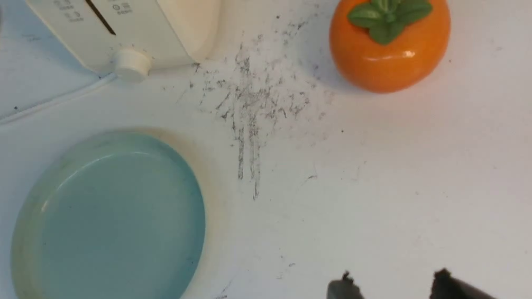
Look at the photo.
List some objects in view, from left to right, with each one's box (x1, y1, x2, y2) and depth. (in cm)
1. white toaster: [27, 0, 222, 82], 40.0 cm
2. orange persimmon: [329, 0, 451, 93], 33.3 cm

